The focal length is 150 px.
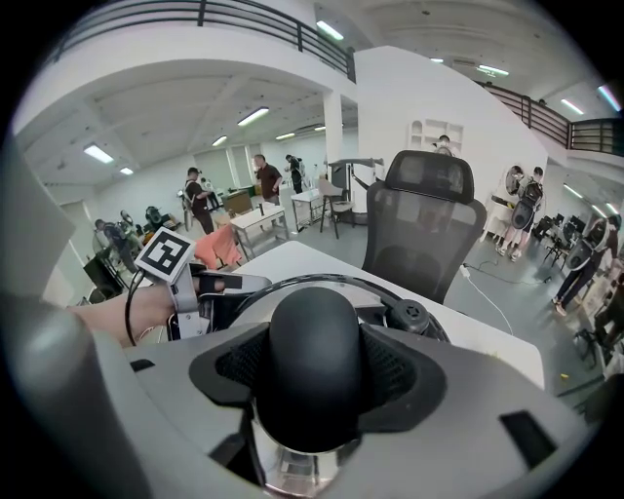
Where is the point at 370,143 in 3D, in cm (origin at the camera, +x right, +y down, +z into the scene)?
(121.6, -239.9, 274.3)

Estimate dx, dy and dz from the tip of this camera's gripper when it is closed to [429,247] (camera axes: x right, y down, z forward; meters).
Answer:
(0.499, -0.073, 0.444)

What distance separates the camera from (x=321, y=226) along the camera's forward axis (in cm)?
234.4

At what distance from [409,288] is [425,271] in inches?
4.89

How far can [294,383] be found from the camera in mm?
65

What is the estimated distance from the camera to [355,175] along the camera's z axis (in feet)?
6.963

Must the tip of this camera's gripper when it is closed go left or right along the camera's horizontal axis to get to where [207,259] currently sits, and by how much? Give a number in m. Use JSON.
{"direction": "left", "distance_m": 1.312}

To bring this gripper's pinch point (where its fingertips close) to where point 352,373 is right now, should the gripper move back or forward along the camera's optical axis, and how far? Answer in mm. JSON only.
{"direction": "back", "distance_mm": 39}

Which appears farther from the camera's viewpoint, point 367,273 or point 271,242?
point 271,242

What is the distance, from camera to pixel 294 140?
579.8 centimetres

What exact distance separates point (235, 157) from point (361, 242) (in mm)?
6178

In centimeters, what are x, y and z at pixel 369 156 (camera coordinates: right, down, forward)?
(120.7, -217.8, 293.0)

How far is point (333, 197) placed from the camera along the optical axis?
7.742 ft

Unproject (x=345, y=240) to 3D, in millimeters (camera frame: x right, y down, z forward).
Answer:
(451, -174, 2231)

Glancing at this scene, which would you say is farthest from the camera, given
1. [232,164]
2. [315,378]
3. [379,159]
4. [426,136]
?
[232,164]

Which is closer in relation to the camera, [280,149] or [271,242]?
[271,242]

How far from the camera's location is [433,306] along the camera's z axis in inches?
13.87

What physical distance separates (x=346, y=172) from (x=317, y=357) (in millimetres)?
2505

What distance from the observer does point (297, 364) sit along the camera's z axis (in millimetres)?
67

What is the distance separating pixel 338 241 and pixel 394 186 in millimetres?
1673

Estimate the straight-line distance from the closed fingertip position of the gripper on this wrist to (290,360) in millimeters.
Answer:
39

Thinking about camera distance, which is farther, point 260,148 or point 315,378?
point 260,148

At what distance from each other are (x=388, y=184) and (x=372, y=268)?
41.4cm

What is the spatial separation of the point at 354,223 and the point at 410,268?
6.482ft

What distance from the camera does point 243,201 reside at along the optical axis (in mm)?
4358

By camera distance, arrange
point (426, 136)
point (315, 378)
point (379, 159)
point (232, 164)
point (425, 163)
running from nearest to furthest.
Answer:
1. point (315, 378)
2. point (425, 163)
3. point (426, 136)
4. point (379, 159)
5. point (232, 164)

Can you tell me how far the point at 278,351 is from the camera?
0.237 feet
